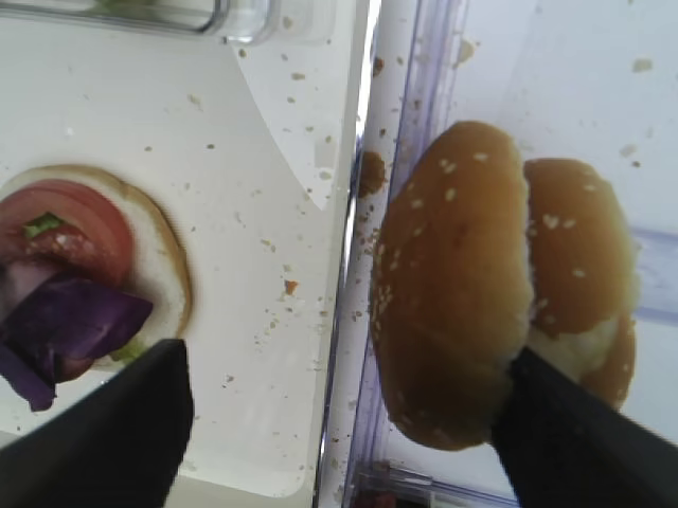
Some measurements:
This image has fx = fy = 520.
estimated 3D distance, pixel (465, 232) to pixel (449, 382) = 3 cm
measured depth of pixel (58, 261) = 21 cm
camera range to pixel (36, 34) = 21 cm
